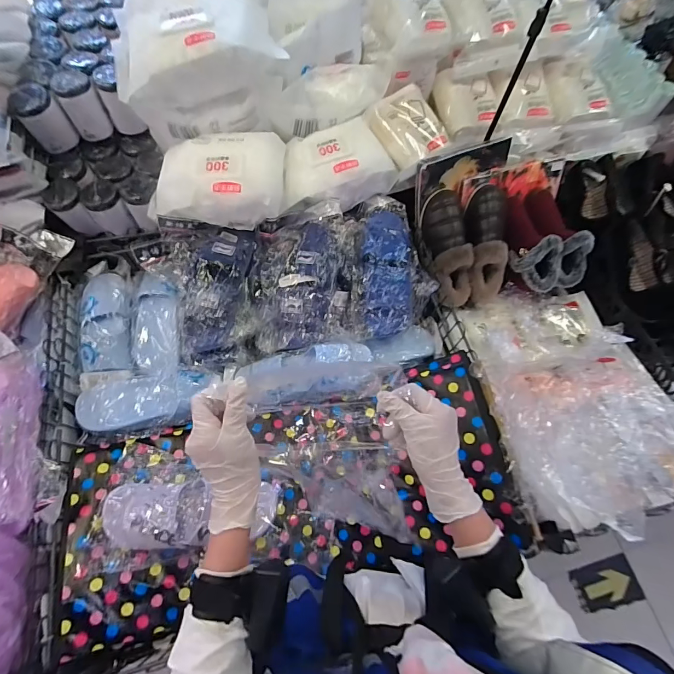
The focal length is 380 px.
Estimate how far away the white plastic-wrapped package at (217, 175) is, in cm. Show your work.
Opposite edges: (157, 181), (284, 181)
Actual size across the line of sight ≈ 28.2 cm
Size in pixels = 284 − 157 = 127 px
Depth = focal length × actual size / size in pixels = 380 × 28.2 / 127 = 84.4 cm
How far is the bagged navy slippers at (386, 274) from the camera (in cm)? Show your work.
Opposite edges: (387, 209), (386, 337)
Actual size across the line of sight ≈ 29.0 cm
Size in pixels = √((387 − 386)² + (337 − 209)²) = 128 px
Depth = focal length × actual size / size in pixels = 380 × 29.0 / 128 = 86.1 cm
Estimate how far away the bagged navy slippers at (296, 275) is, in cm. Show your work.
Opposite edges: (297, 225), (296, 350)
Actual size across the line of sight ≈ 28.1 cm
Size in pixels = √((297 − 296)² + (350 − 225)²) = 125 px
Depth = focal length × actual size / size in pixels = 380 × 28.1 / 125 = 85.4 cm
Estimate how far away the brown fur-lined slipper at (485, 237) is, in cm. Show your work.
Opposite edges: (485, 184), (487, 302)
Actual size across the line of sight ≈ 29.2 cm
Size in pixels = √((487 − 485)² + (302 − 184)²) = 118 px
Depth = focal length × actual size / size in pixels = 380 × 29.2 / 118 = 94.0 cm
